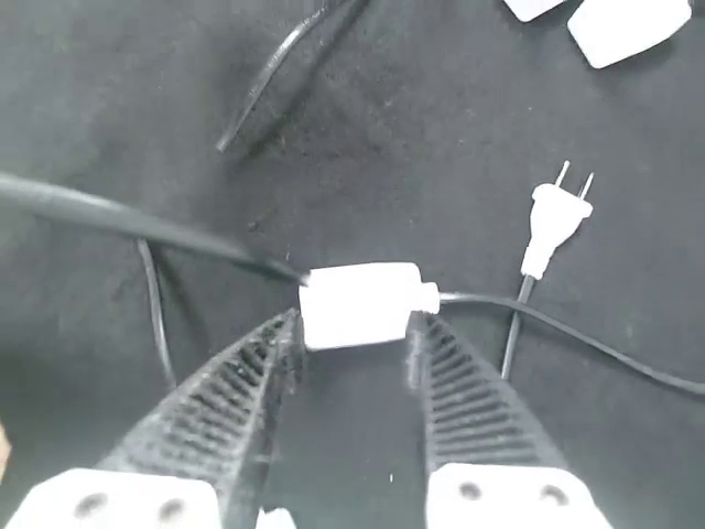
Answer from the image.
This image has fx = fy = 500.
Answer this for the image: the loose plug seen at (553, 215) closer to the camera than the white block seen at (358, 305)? Nope
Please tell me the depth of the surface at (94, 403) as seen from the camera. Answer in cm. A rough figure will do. Approx. 20 cm
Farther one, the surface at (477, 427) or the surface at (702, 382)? The surface at (702, 382)
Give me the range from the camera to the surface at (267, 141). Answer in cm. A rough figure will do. Approx. 22 cm
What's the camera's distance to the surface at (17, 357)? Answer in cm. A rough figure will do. Approx. 20 cm
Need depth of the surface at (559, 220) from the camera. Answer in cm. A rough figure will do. Approx. 22 cm
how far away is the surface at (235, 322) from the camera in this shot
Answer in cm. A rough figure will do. Approx. 21 cm
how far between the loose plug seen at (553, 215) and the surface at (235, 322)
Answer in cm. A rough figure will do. Approx. 14 cm
